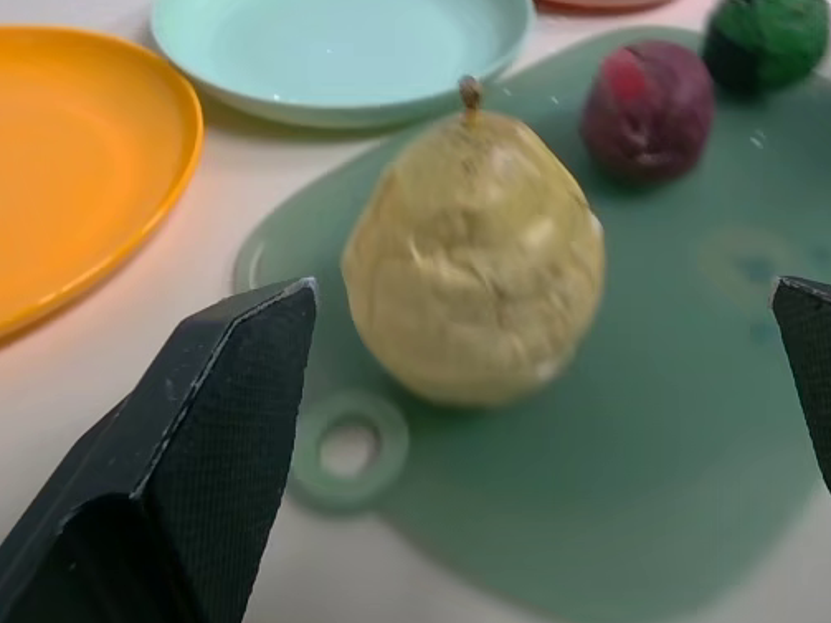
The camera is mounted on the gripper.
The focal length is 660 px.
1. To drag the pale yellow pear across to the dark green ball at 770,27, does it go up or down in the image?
up
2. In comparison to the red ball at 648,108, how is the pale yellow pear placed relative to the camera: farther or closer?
closer
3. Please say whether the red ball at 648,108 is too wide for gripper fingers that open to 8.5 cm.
nope
